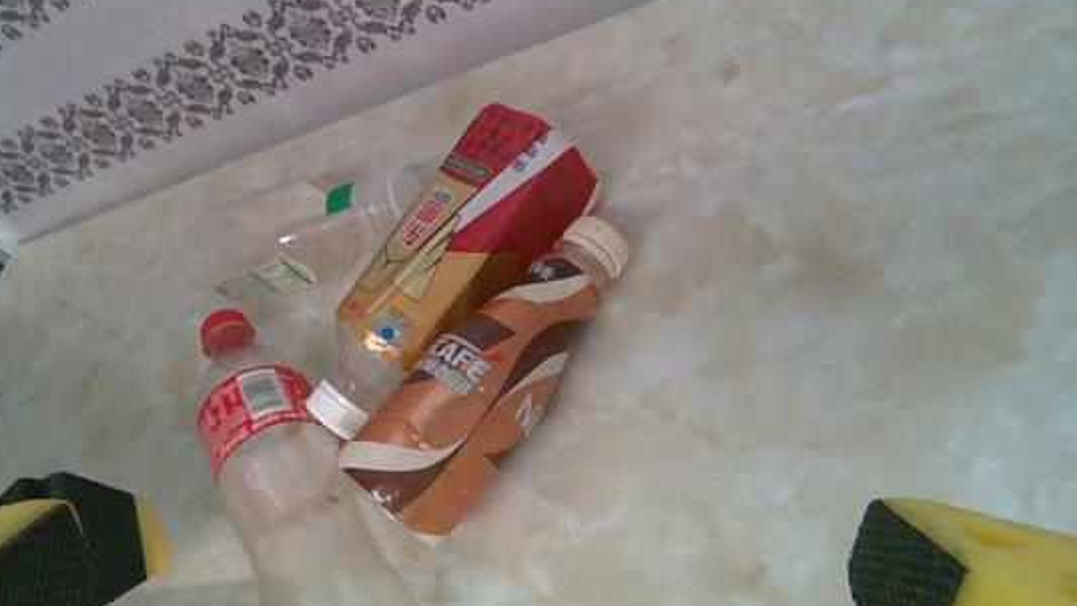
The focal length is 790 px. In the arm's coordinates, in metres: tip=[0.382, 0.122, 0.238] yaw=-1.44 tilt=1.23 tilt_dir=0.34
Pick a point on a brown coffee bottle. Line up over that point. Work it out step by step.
Brown coffee bottle: pixel (478, 404)
Going straight down, the gripper lands: below the picture
Offset right in the picture ≈ -0.100 m
Offset up in the picture ≈ 0.131 m
Picture right, in the arm's axes = (cos(yaw), sin(yaw)) = (cos(-1.44), sin(-1.44)) = (0.130, -0.991)
Picture up, in the arm's axes = (-sin(yaw), cos(yaw)) = (0.991, 0.130)
Move = offset right × picture right + offset up × picture up = -0.100 × (0.130, -0.991) + 0.131 × (0.991, 0.130) = (0.117, 0.116) m
Goal = tip + move = (0.382, 0.122) + (0.117, 0.116) = (0.499, 0.238) m
Length of the move = √(0.117² + 0.116²) = 0.165 m
Lined up to begin with (within 0.02 m)? 0.165 ≥ 0.02, so no
